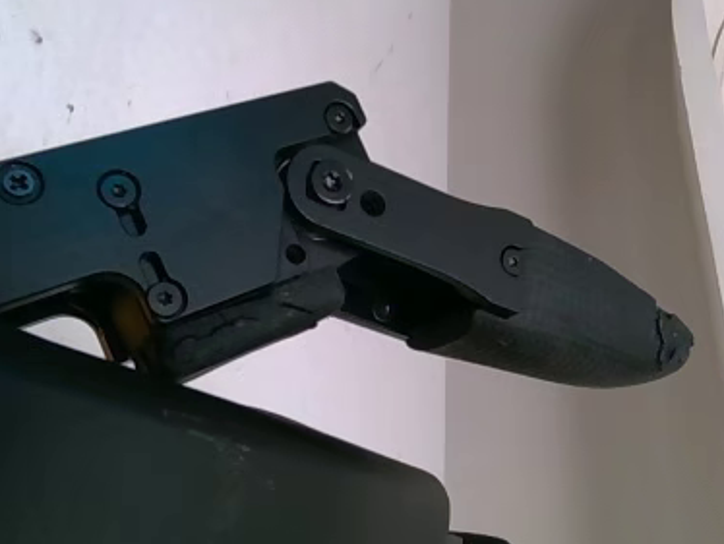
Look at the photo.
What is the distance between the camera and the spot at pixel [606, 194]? approx. 101.0 centimetres
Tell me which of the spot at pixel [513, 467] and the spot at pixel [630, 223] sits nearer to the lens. the spot at pixel [513, 467]
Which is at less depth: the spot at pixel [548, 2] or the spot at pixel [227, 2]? the spot at pixel [227, 2]
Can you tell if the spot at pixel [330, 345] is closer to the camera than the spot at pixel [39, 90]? no
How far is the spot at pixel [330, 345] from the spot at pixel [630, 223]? approx. 63.3 centimetres
